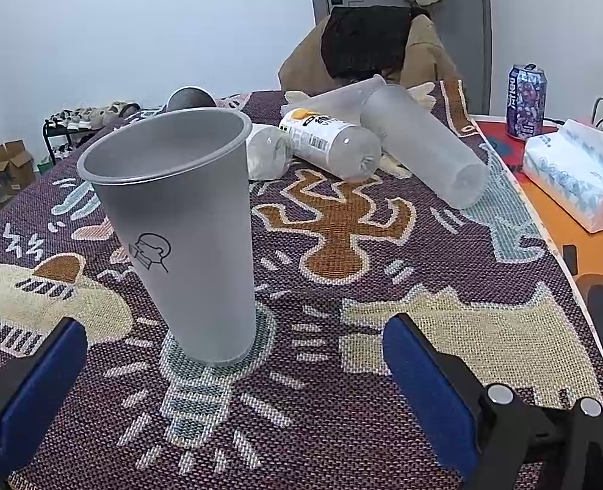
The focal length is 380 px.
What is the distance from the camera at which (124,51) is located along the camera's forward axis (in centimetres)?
168.7

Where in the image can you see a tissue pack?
(581, 176)

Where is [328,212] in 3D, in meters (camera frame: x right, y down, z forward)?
(0.027, -0.032, 0.376)

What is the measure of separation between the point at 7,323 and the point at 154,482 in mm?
216

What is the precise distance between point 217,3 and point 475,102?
1.403 metres

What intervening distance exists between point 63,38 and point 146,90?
654 millimetres

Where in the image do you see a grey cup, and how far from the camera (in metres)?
[188, 231], 0.158 metres

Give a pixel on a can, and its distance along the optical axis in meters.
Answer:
[527,100], 0.459 meters

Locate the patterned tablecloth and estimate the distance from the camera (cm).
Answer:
[356, 432], 19.5 cm

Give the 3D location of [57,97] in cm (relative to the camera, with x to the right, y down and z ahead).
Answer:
(-151.9, -92.4, 186.0)

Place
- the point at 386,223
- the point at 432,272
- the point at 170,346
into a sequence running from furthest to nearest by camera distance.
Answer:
the point at 386,223 > the point at 432,272 > the point at 170,346

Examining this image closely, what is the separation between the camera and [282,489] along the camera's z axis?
0.170m

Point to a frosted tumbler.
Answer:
[429,146]

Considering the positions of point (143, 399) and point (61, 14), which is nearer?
point (143, 399)

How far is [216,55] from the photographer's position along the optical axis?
169.5 cm

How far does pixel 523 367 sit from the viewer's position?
21.1 cm

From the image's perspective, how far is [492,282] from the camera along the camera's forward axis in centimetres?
28.0

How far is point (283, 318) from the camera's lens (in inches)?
10.62

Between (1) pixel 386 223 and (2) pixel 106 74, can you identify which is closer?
(1) pixel 386 223

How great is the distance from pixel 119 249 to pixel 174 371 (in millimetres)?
165

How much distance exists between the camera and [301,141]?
1.417 feet

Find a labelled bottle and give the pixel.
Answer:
(331, 146)

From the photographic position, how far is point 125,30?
1612mm
